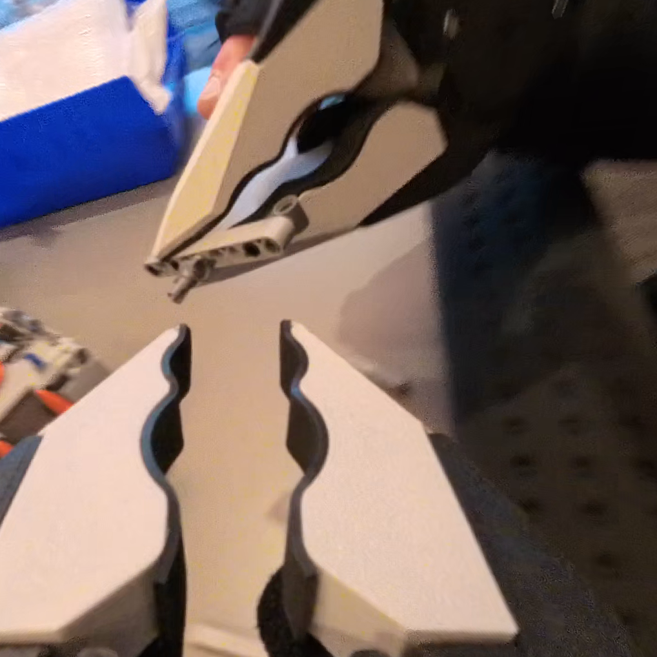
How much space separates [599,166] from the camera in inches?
14.37

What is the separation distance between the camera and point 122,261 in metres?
0.44

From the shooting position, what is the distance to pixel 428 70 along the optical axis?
0.622 feet

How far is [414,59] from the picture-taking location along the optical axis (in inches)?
7.51

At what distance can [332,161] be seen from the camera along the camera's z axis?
0.619 feet

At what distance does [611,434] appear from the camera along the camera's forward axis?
258mm

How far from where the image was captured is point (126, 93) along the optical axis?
43.2cm

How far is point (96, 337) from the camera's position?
1.247 ft

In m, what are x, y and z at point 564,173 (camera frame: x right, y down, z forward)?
(0.142, -0.095, 0.380)

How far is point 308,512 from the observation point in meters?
0.08

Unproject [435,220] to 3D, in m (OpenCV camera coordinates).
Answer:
(0.063, -0.068, 0.374)
